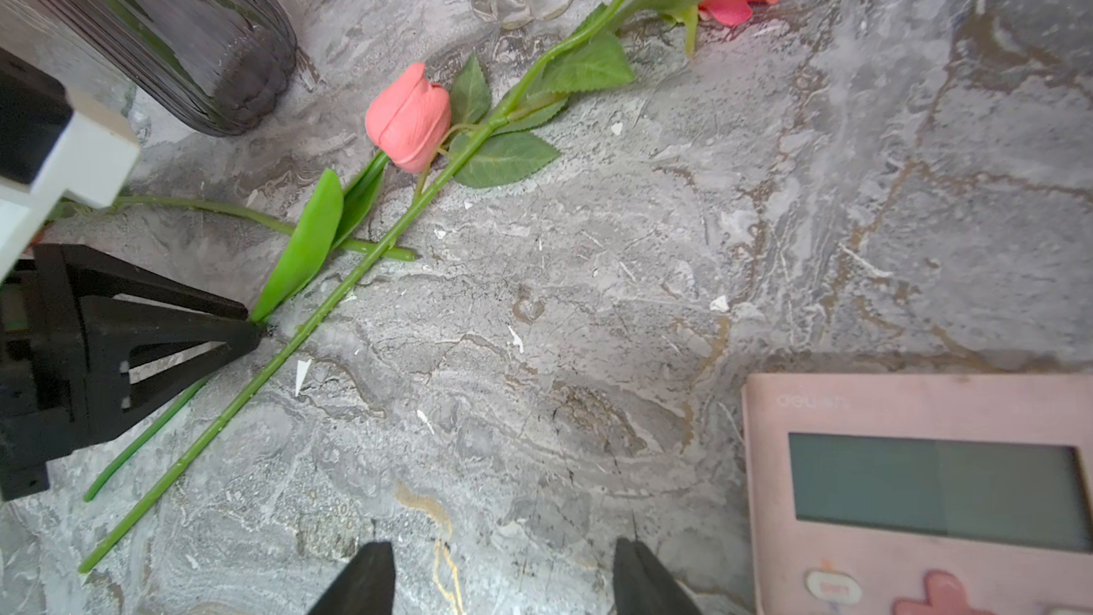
<question>If you spun the picture half a turn, which of the pink calculator at <939, 539> or the small bud at <410, 117> would sit higher in the frame?
[A] the small bud
[B] the pink calculator</question>
<answer>[B]</answer>
<question>Which object has less sideways clearance from the picture's right border, the small bud at <410, 117> or the pink calculator at <939, 539>?
[A] the pink calculator
[B] the small bud</question>
<answer>[A]</answer>
<question>Is this statement true or false: the small bud at <410, 117> is not to the right of the pink calculator at <939, 539>?
[A] true
[B] false</question>
<answer>[A]</answer>
